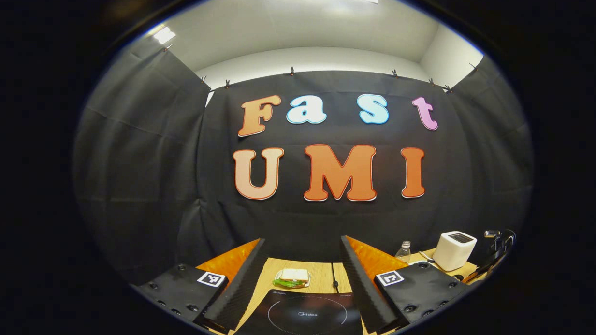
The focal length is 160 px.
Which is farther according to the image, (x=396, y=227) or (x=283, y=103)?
(x=283, y=103)

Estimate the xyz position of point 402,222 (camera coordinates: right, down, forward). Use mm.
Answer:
(492, 293, 552)

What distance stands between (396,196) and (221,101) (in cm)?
125.1

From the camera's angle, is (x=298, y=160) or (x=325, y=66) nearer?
(x=298, y=160)

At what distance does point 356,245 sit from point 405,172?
0.65 metres

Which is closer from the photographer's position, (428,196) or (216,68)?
(428,196)

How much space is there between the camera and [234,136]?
0.82 metres

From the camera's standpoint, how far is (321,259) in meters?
0.63

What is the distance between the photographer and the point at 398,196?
1.889 feet

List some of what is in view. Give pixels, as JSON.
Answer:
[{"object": "induction cooktop", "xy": [307, 314]}]

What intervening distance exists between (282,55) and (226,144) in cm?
170.7

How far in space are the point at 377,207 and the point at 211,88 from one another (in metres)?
1.59

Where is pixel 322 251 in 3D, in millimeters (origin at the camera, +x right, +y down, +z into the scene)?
(119, 464, 637)

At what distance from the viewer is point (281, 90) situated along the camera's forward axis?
85.8cm

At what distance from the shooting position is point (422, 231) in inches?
19.94

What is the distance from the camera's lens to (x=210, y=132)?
2.693 feet

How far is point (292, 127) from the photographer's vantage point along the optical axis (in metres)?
0.76

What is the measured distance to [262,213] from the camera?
719 mm
